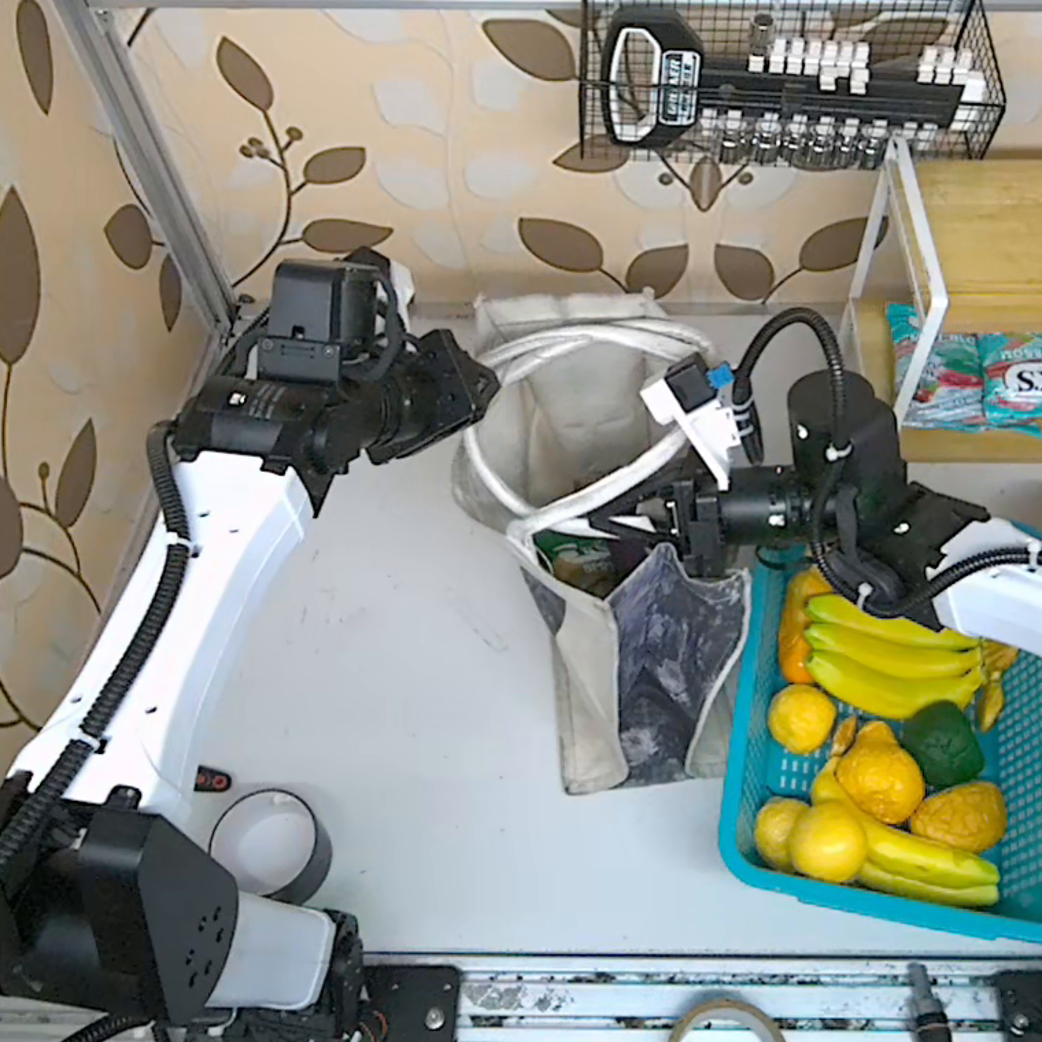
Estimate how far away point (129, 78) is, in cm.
101.3
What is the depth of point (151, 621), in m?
0.45
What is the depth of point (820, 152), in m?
0.90
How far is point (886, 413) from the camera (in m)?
0.64
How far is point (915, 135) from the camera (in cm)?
87.6
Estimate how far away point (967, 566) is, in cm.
59.6
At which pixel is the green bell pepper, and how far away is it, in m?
(942, 735), 0.833 m
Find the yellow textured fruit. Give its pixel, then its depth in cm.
(872, 764), 82.1 cm
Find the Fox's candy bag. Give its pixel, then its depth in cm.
(1028, 383), 88.5 cm
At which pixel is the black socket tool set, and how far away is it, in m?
(769, 98), 0.867 m
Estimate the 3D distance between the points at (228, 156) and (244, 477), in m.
0.71
